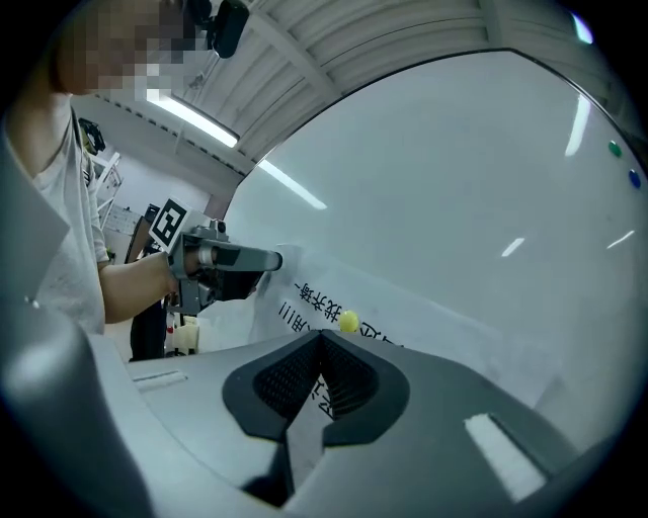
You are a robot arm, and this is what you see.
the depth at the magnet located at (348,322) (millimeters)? About 121 millimeters.
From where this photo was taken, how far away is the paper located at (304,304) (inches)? About 6.6 inches.
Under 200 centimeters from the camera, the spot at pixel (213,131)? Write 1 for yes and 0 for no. 1
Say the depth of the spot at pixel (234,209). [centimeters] About 55.0 centimeters.
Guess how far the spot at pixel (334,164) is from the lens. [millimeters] About 216 millimeters.
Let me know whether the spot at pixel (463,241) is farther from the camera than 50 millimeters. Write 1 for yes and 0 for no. 1
